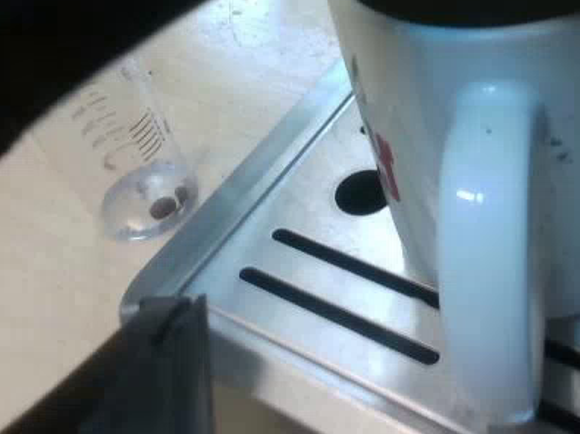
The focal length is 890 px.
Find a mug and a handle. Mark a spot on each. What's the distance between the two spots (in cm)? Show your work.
Mug: pixel (519, 40), depth: about 16.0 cm
Handle: pixel (492, 279), depth: about 15.4 cm
Difference in the image plane: about 4.2 cm
Depth difference = 16.0 - 15.4 = 0.6 cm
Straight-line distance = sqrt(difference in the image plane^2 + depth difference^2) = sqrt(4.2^2 + 0.6^2) = 4.2 cm
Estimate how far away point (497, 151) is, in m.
0.16
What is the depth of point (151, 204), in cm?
34.9
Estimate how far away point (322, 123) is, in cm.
29.3
